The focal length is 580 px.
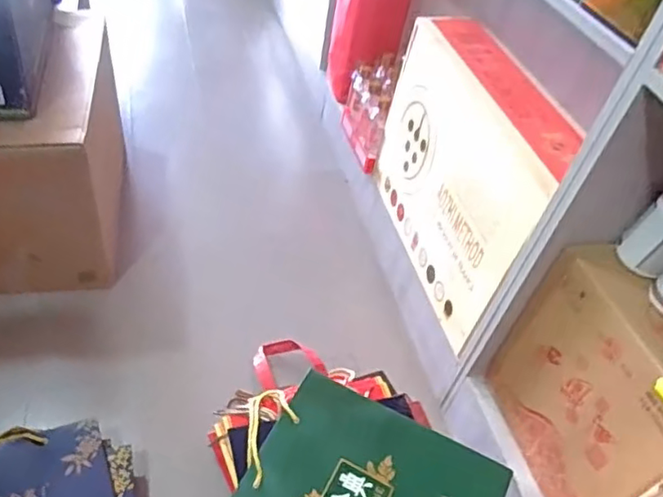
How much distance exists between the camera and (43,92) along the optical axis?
3.296 feet

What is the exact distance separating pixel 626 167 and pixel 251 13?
1854 mm

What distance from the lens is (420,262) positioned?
3.650 ft

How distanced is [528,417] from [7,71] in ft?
3.151

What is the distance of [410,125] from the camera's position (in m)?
1.158

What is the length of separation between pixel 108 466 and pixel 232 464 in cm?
18.7

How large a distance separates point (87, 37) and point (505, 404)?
1.057 metres

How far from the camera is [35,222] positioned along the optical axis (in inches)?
38.25

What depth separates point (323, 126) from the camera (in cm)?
167.5

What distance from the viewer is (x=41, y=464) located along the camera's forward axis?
2.486 ft

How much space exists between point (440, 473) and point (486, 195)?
1.348 ft

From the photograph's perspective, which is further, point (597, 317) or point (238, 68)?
point (238, 68)

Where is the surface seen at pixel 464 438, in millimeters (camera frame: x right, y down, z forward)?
(213, 321, 980)

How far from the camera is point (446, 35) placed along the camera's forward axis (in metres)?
1.068

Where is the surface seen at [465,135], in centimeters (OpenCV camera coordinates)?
(19.4, -16.4, 98.5)

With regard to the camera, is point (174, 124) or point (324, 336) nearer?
point (324, 336)

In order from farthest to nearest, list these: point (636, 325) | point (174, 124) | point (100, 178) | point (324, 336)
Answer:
1. point (174, 124)
2. point (324, 336)
3. point (100, 178)
4. point (636, 325)

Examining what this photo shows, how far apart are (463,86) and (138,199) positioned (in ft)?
2.449

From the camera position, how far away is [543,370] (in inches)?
32.89

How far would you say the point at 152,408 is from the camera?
96.5 centimetres

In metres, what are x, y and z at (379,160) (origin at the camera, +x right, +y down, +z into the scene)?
(0.086, -0.176, 1.299)

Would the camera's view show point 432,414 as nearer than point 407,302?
Yes

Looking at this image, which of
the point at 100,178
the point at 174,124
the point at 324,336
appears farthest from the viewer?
the point at 174,124
